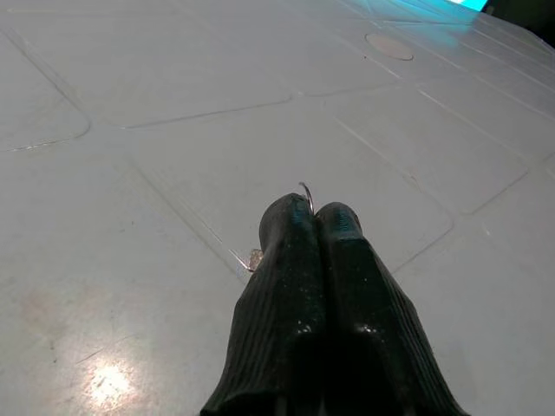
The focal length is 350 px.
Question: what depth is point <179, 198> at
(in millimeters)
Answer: 126 millimeters.

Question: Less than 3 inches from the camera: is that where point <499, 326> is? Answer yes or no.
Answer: No.

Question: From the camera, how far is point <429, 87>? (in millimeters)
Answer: 281 millimeters.

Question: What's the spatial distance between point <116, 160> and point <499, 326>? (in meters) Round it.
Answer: 0.16 meters.

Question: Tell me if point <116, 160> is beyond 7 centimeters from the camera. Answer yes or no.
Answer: Yes.

